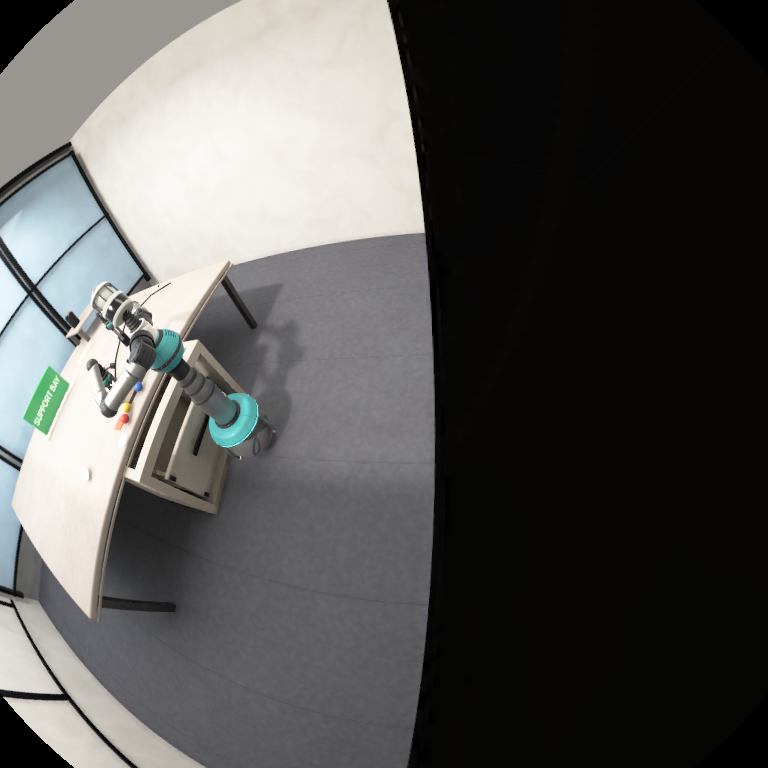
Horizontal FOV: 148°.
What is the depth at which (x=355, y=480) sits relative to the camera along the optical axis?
167.1 centimetres

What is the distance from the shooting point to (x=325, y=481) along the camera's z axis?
1695mm

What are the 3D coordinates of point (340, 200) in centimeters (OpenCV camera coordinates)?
(-48.1, -202.7, 283.3)

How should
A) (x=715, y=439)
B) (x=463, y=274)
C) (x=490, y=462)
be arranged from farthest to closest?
(x=463, y=274), (x=490, y=462), (x=715, y=439)

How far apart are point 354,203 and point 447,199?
304.7 centimetres

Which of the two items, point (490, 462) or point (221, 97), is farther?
point (221, 97)

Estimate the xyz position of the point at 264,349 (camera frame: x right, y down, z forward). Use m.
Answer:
(-1.043, -0.301, 2.442)

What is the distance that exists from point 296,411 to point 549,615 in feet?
6.814

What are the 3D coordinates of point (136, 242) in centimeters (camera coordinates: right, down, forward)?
(-382.4, -218.6, 309.3)

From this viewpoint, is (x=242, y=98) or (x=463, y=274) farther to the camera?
(x=242, y=98)

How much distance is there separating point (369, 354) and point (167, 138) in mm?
3550

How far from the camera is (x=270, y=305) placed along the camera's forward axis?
2804mm

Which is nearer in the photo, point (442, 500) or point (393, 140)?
point (442, 500)

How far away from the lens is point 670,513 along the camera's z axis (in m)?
0.021

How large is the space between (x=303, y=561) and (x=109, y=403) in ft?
4.198

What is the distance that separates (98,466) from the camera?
1.131 metres

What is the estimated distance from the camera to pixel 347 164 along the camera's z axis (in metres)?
2.467

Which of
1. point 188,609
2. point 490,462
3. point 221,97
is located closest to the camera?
point 490,462

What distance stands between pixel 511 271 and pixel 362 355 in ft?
6.939

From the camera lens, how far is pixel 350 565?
139.2cm

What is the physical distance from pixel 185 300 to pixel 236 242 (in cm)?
193.5

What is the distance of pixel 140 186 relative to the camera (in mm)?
2357

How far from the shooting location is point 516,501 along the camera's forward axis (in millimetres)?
99
